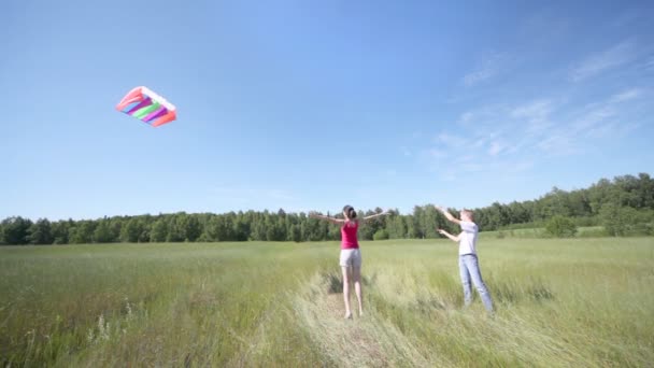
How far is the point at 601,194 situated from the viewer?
71875mm

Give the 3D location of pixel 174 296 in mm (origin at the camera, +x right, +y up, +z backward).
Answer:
(-3990, -2947, -6359)

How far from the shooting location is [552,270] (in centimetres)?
897

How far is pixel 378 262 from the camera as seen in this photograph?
1415 centimetres

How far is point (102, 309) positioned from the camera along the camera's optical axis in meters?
5.01

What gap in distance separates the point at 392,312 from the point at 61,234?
103234 millimetres

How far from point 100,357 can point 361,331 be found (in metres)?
3.44

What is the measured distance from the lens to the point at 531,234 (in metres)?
52.6

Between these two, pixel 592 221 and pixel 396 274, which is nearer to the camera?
pixel 396 274

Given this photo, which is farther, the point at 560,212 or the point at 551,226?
the point at 560,212

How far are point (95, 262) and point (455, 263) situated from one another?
68.2 feet

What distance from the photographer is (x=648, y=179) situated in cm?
7262

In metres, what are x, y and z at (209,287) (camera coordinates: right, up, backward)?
(-3.50, -3.08, -7.21)

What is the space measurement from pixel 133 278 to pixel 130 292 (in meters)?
2.38

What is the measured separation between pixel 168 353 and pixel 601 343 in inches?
208

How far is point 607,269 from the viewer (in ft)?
28.4

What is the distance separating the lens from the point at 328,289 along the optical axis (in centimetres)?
779

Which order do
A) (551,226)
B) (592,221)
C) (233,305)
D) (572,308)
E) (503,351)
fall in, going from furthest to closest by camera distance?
(592,221) → (551,226) → (233,305) → (572,308) → (503,351)

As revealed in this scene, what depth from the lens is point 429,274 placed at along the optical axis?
821 centimetres

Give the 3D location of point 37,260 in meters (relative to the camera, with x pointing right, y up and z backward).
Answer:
(-18.46, -4.90, -15.45)

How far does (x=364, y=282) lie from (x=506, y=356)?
592 cm

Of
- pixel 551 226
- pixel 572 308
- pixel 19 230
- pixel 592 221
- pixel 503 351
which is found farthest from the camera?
pixel 19 230

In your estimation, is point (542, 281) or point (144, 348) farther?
point (542, 281)
